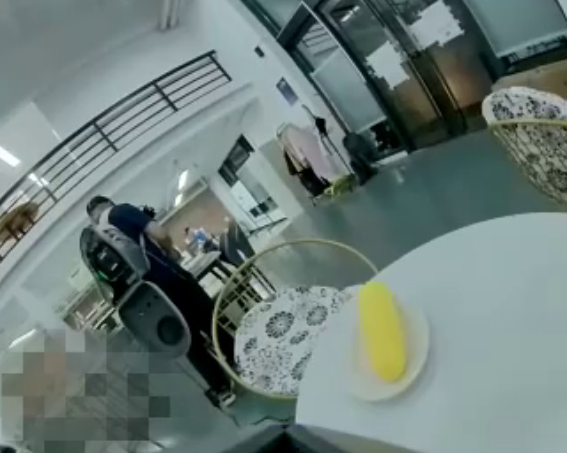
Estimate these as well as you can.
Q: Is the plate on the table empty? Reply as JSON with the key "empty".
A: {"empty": false}
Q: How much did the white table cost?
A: I can't tell the table's price from the photo.
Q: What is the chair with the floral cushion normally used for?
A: It is normally used for sitting on.
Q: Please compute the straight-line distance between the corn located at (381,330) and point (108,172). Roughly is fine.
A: roughly 4.8 m
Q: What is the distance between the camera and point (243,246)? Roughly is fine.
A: roughly 2.3 m
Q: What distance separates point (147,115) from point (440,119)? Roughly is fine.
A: roughly 4.5 m
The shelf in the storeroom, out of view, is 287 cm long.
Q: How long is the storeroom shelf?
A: The storeroom shelf is 287 cm long.
